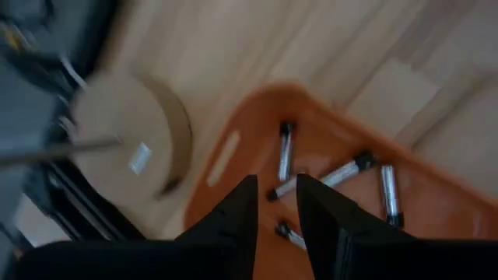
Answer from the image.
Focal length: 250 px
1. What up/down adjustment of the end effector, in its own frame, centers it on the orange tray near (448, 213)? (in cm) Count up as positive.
-5.8
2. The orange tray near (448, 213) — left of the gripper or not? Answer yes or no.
No
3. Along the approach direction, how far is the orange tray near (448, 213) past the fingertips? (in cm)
6.1
